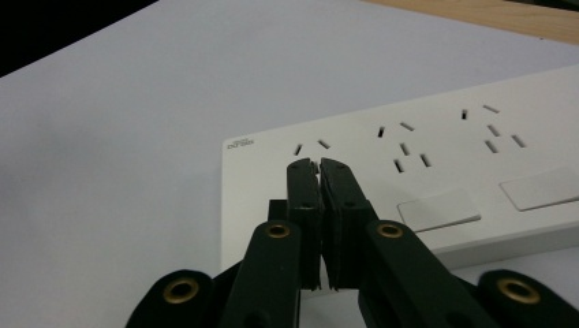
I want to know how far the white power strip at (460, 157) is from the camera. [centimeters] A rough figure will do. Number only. 14
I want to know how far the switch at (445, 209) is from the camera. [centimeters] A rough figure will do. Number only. 12
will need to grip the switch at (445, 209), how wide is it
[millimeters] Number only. 13
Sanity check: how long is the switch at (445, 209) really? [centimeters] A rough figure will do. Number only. 3
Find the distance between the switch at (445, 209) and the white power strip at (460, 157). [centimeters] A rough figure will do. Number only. 3
